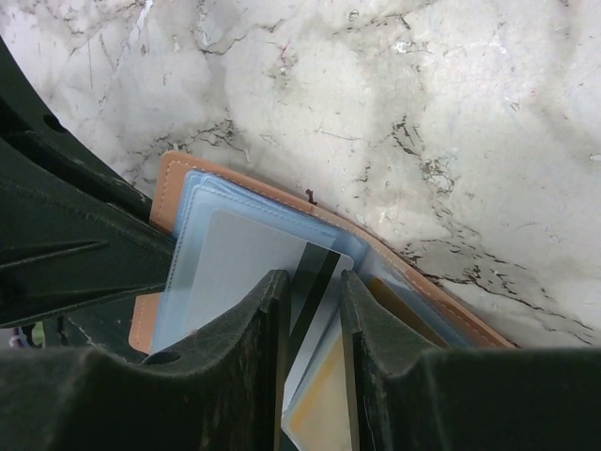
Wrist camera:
Query: Report the depth difference of point [321, 124] with respect to point [485, 330]. I need it in centimetres.
Result: 3.2
Query: Looking at this photo, what's the depth of point [222, 172]? I need it in centimetres.
Result: 15.4
Query: Depth of point [396, 43] from the viewer? I need it in centimetres.
Result: 13.0
Query: Any idea how far point [240, 56] is from point [118, 114]? I need it in centimetres.
Result: 11.3
Query: What distance is point [240, 56] from the camera at? I need it in centimetres.
Result: 17.8
